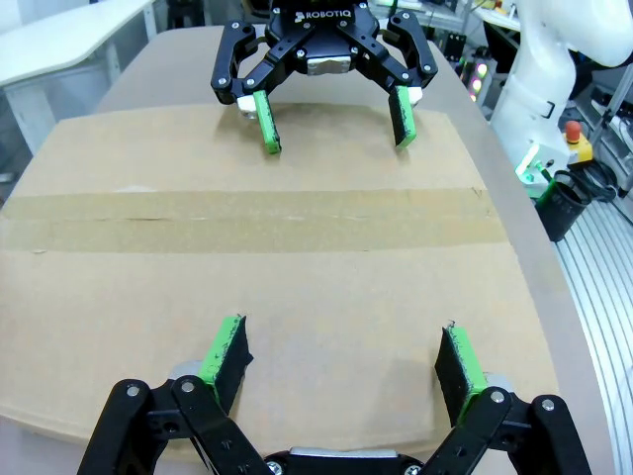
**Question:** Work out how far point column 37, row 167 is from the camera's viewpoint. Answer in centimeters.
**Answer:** 20.8 cm

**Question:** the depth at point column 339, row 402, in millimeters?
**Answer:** 131 mm

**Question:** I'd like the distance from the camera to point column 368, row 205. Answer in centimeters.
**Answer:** 20.0 cm

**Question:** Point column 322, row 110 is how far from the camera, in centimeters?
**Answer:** 27.0 cm

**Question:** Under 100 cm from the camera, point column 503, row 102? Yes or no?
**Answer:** yes

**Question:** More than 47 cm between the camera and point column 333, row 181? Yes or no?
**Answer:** no

